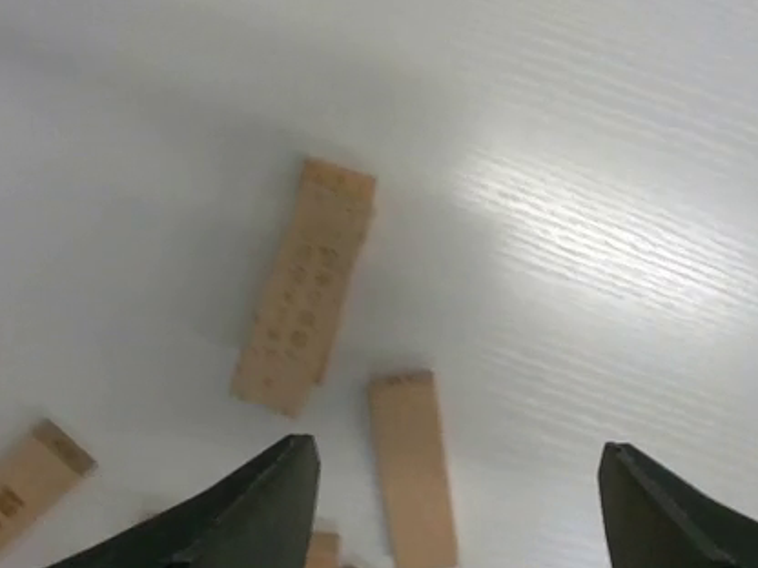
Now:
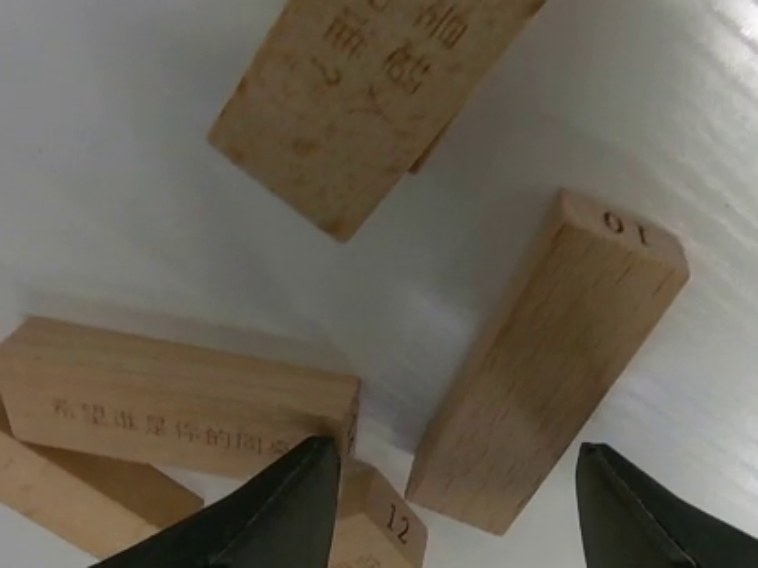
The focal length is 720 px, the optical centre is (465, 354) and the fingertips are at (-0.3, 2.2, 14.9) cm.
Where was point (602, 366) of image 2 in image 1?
[442, 446]
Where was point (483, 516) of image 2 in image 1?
[439, 558]
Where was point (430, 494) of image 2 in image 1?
[397, 562]
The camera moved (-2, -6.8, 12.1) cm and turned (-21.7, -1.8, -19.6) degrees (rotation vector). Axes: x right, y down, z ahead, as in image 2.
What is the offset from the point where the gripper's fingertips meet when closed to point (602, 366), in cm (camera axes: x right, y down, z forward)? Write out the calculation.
Same point in image 1: (442, 446)
Lens distortion: small
Without the rotation = (442, 446) rotated by (21.7, 1.8, 19.6) degrees = (481, 165)
Shift in y = 165 - 366 = -201 px
Pixels from centre = 165 - 354 = -189 px
Depth = (focal length * move down - pixels from centre * move ahead) / shift = (720 * (-6.8) - (-189) * 12.1) / (-201) = (-4896 - (-2286.9)) / (-201) = -2609.1 / (-201) = 13.0 cm
Right of the camera = (x - centre x) * depth / focal length = (602 - 465) * 13.0 / 720 = 2.5 cm
Down from the camera = (y - centre y) * depth / focal length = (366 - 354) * 13.0 / 720 = 0.2 cm
From the fingertips = (right, down, depth) - fingertips = (2.5, 0.2, 13.0) - (-0.3, 2.2, 14.9) = (2.8, -2.0, -1.9) cm
Would closing now pinch that exact spot? no
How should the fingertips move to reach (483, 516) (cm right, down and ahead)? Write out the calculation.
Same point in image 1: (439, 558)
Lens distortion: small
Without the rotation = (439, 558) rotated by (21.7, 1.8, 19.6) degrees = (443, 269)
Shift in y = 269 - 516 = -247 px
Pixels from centre = 269 - 354 = -85 px
Depth = (focal length * move down - pixels from centre * move ahead) / shift = (720 * (-6.8) - (-85) * 12.1) / (-247) = (-4896 - (-1028.5)) / (-247) = -3867.5 / (-247) = 15.7 cm
Right of the camera = (x - centre x) * depth / focal length = (483 - 465) * 15.7 / 720 = 0.4 cm
Down from the camera = (y - centre y) * depth / focal length = (516 - 354) * 15.7 / 720 = 3.5 cm
From the fingertips = (right, down, depth) - fingertips = (0.4, 3.5, 15.7) - (-0.3, 2.2, 14.9) = (0.7, 1.3, 0.8) cm
Would closing now pinch that exact spot? maybe
